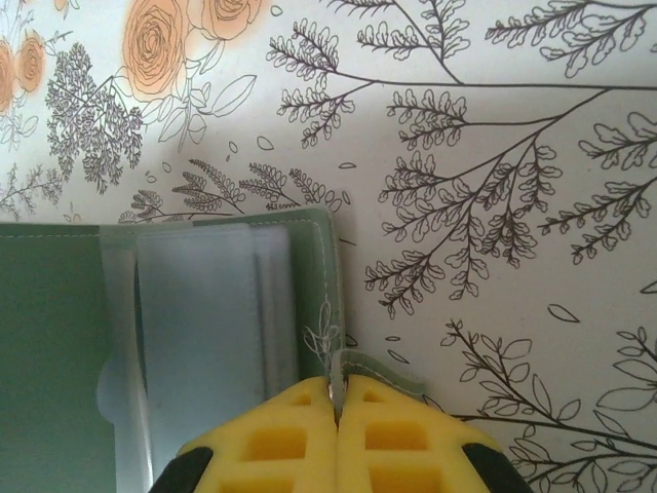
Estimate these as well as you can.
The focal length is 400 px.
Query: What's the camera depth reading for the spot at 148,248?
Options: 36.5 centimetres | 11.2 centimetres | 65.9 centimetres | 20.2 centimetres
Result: 11.2 centimetres
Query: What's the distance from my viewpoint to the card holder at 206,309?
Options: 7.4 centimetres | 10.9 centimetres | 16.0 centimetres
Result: 10.9 centimetres
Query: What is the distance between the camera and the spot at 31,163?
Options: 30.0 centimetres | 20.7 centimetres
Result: 20.7 centimetres
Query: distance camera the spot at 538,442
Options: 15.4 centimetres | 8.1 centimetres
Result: 8.1 centimetres
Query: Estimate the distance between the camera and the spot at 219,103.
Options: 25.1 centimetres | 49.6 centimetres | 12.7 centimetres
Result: 12.7 centimetres
